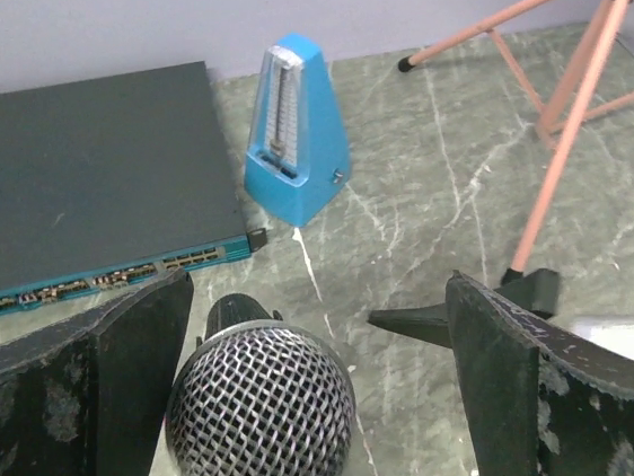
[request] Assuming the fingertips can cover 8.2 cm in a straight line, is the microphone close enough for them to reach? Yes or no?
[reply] yes
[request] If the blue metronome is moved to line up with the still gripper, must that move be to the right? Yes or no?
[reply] yes
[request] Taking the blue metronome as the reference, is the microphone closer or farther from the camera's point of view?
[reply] closer
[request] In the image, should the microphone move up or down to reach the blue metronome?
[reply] up
